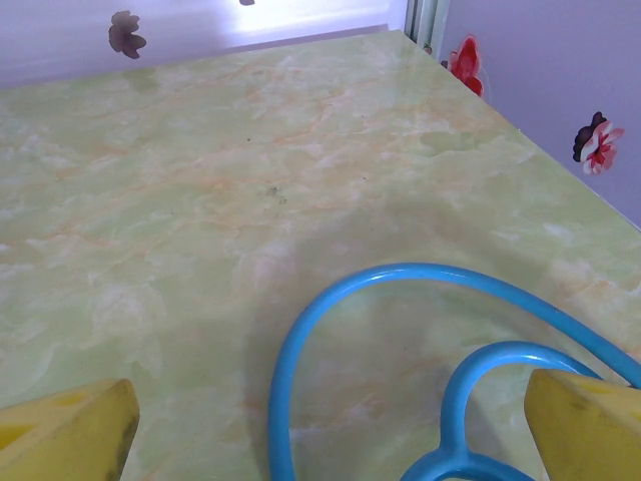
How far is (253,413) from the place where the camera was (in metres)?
0.155

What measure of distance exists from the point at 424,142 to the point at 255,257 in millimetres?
151

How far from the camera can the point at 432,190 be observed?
9.58 inches

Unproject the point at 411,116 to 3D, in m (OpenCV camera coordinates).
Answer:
(0.068, -0.097, 0.302)

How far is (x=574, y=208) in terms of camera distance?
22.9cm

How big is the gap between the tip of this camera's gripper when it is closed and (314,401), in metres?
0.070

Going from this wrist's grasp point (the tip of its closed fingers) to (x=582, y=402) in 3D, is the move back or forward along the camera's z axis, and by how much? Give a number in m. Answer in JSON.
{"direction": "back", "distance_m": 0.019}

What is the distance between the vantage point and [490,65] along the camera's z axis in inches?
15.32

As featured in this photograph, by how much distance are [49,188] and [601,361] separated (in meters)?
0.321

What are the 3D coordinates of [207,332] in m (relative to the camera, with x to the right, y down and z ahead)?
(-0.053, 0.042, 0.180)

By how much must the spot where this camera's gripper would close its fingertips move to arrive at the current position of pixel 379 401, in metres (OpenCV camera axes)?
(0.021, 0.028, 0.064)

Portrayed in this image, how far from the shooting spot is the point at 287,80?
0.347 metres

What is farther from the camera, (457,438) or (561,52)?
(561,52)

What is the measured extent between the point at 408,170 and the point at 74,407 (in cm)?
22.4

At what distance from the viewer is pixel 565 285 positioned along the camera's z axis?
19.3 centimetres

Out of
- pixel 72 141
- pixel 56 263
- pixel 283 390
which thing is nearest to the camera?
pixel 283 390

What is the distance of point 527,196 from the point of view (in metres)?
0.238

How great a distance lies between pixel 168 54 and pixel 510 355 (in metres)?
0.408

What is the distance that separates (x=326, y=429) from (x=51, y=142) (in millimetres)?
288

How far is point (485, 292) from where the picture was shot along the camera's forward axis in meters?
0.179

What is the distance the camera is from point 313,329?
0.178 metres

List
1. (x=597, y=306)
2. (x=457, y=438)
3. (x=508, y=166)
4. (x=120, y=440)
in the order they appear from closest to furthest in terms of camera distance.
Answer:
(x=120, y=440), (x=457, y=438), (x=597, y=306), (x=508, y=166)

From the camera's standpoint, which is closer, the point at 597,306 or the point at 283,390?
the point at 283,390

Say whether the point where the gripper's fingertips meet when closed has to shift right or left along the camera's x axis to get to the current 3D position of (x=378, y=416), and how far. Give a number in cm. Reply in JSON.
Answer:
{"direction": "right", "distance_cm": 2.0}

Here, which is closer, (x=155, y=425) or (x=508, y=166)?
(x=155, y=425)

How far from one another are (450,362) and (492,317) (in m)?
0.032

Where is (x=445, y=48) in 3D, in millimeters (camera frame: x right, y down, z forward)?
(141, -223, 448)
